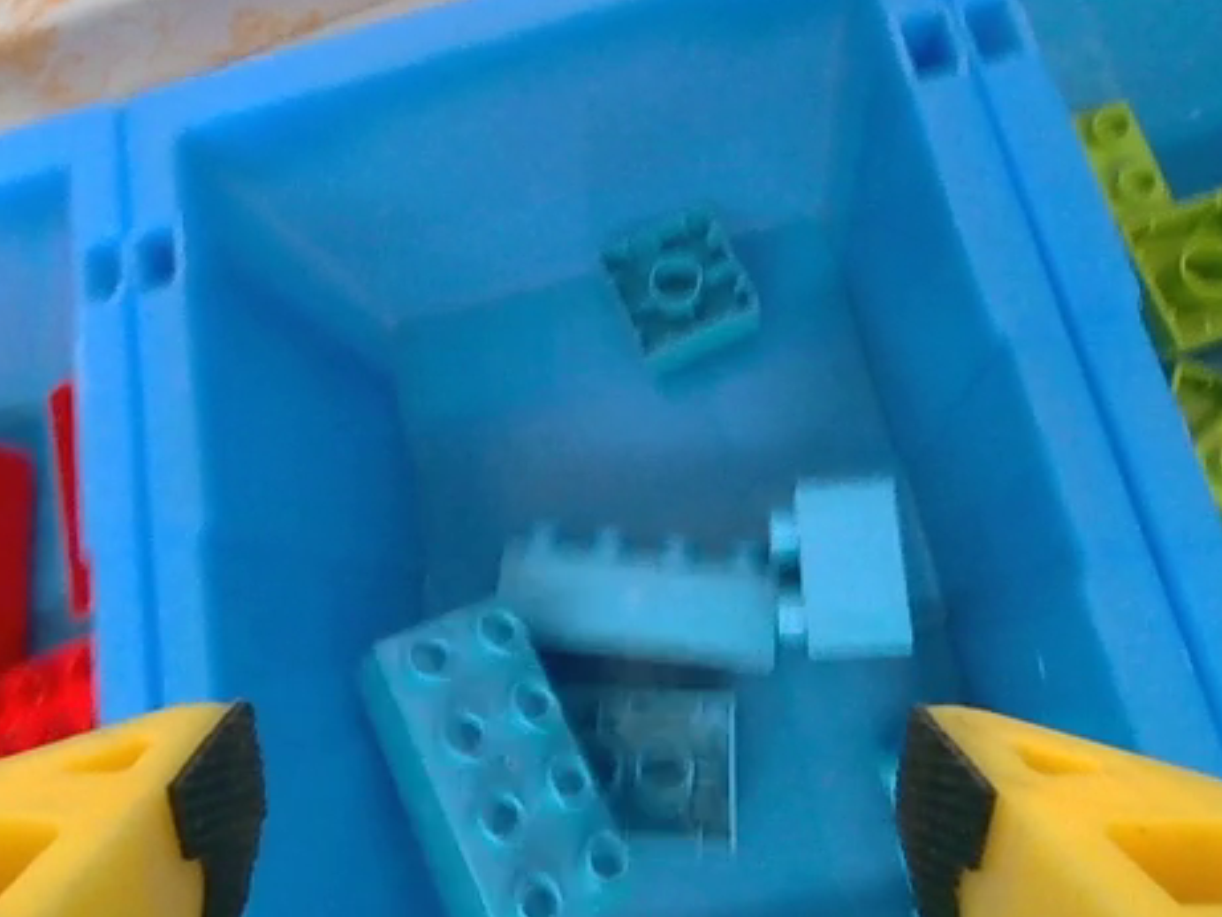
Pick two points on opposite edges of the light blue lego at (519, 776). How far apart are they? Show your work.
Physical size ≈ 3.5 cm
Edges: (412, 819), (579, 753)
Size in the image = √((579 − 412)² + (819 − 753)²) = 180 px
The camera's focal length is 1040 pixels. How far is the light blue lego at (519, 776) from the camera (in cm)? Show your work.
Distance = focal length × physical size ÷ size in the image = 1040 × 3.5 ÷ 180 = 20.2 cm
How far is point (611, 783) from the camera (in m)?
0.231
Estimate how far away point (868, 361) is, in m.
0.269
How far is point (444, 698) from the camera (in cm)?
20.4
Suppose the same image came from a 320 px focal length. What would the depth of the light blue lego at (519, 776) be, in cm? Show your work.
Distance = focal length × physical size ÷ size in the image = 320 × 3.5 ÷ 180 = 6.2 cm
